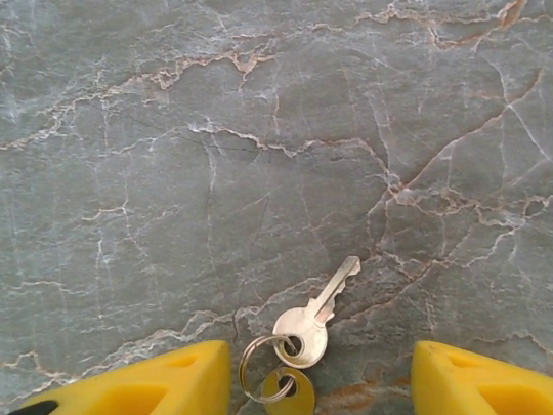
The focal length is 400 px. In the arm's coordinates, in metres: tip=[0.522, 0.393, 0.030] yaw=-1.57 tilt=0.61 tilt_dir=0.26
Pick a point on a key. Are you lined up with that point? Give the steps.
Key: at (292, 412)
Spot straight below the gripper: (324, 356)
Error right in the image: about -0.008 m
Error up in the image: about -0.013 m
Image right, in the arm's axes = (cos(yaw), sin(yaw)) = (cos(-1.57), sin(-1.57)) = (0.001, -1.000)
Image up, in the arm's axes = (-sin(yaw), cos(yaw)) = (1.000, 0.001)
Move = error right * image right + error up * image up = -0.008 * (0.001, -1.000) + (-0.013) * (1.000, 0.001) = (-0.013, 0.008) m
Goal = tip + move = (0.522, 0.393) + (-0.013, 0.008) = (0.509, 0.401) m
Length of the move = sqrt((-0.013)^2 + 0.008^2) = 0.015 m
Lined up (within 0.02 m)? 0.015 < 0.02, so yes
